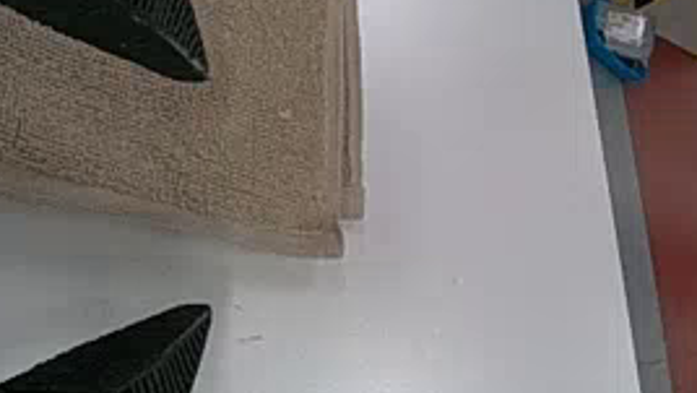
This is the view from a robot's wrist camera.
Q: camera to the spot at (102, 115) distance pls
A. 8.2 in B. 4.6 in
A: A
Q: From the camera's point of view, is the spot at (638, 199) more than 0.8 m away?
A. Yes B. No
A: A
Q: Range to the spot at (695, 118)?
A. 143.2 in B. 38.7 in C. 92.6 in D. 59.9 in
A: C
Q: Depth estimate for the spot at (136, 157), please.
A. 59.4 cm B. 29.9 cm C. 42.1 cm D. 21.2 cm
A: D
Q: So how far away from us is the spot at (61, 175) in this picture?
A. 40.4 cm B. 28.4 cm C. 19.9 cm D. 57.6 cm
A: C
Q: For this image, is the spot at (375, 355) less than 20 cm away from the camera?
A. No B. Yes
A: A
